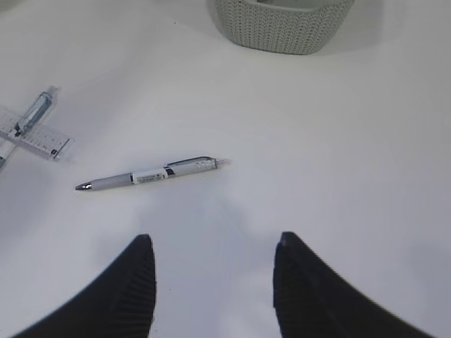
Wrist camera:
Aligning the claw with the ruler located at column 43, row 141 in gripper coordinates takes 0.17 m to the left and 0.06 m down.
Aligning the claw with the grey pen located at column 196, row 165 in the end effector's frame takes 0.01 m to the left and 0.08 m down.
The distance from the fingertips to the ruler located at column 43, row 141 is 0.32 m.
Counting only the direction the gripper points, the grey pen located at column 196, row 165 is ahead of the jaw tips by 0.23 m.
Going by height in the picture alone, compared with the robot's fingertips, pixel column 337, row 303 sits lower.
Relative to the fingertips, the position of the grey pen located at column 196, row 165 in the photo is higher.
